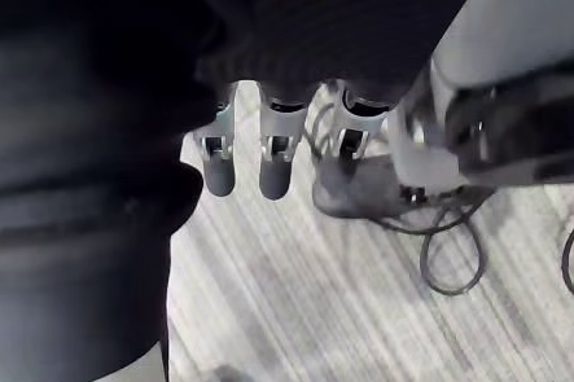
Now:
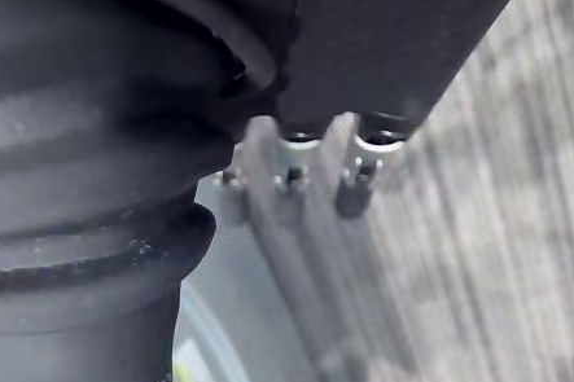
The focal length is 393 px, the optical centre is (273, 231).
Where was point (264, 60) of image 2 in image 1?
on the gripper
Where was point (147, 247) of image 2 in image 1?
on the gripper
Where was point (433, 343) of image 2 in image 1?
out of view
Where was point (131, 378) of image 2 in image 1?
on the gripper
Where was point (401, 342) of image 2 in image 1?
out of view
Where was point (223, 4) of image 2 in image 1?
on the gripper
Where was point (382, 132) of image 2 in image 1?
on the gripper
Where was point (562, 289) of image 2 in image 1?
out of view
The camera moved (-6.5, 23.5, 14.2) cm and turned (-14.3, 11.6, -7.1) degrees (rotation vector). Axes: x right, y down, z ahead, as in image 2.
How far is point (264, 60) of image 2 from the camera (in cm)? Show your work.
Match in image 1: it moves with the camera, so can't triangulate
Depth: about 6.1 cm
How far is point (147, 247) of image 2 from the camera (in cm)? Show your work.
Match in image 1: it moves with the camera, so can't triangulate
Depth: about 5.9 cm
